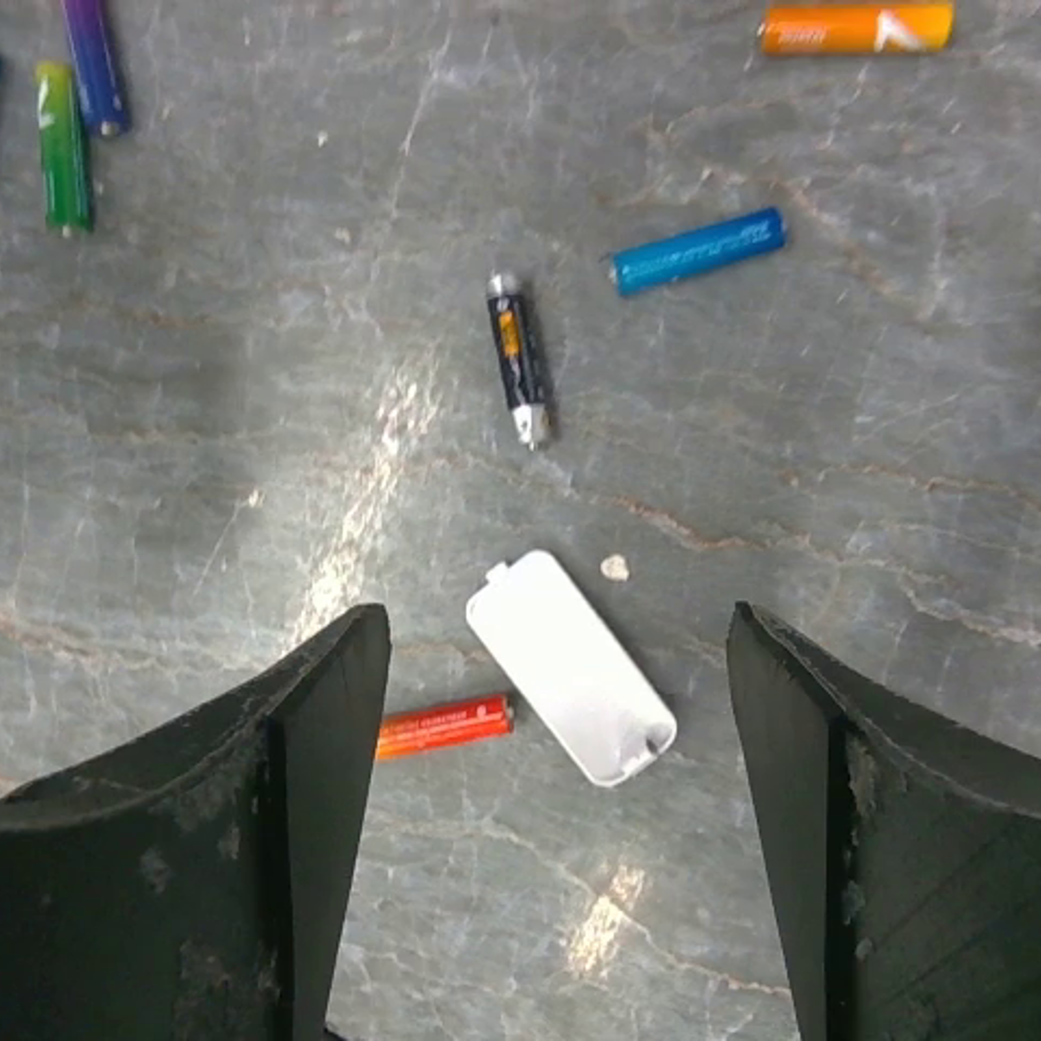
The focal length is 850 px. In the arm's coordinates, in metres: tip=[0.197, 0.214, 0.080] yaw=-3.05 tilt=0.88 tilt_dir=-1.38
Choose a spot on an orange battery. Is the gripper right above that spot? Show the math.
Orange battery: pixel (914, 31)
Where the gripper would land: (589, 590)
Gap right in the image: about 0.078 m
Gap up in the image: about 0.131 m
Image right, in the arm's axes = (cos(yaw), sin(yaw)) = (cos(-3.05), sin(-3.05)) = (-0.996, -0.091)
Image up, in the arm's axes = (-sin(yaw), cos(yaw)) = (0.091, -0.996)
Move = gap right * image right + gap up * image up = 0.078 * (-0.996, -0.091) + 0.131 * (0.091, -0.996) = (-0.066, -0.138) m
Goal = tip + move = (0.197, 0.214) + (-0.066, -0.138) = (0.131, 0.076) m
Length of the move = sqrt((-0.066)^2 + (-0.138)^2) = 0.153 m
Lined up (within 0.02 m)? 0.153 >= 0.02, so no
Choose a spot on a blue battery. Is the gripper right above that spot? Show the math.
Blue battery: pixel (688, 254)
Where the gripper would land: (589, 590)
Gap right in the image: about 0.026 m
Gap up in the image: about 0.082 m
Image right, in the arm's axes = (cos(yaw), sin(yaw)) = (cos(-3.05), sin(-3.05)) = (-0.996, -0.091)
Image up, in the arm's axes = (-sin(yaw), cos(yaw)) = (0.091, -0.996)
Move = gap right * image right + gap up * image up = 0.026 * (-0.996, -0.091) + 0.082 * (0.091, -0.996) = (-0.018, -0.084) m
Goal = tip + move = (0.197, 0.214) + (-0.018, -0.084) = (0.179, 0.130) m
Length of the move = sqrt((-0.018)^2 + (-0.084)^2) = 0.086 m
Lined up (within 0.02 m)? 0.086 >= 0.02, so no
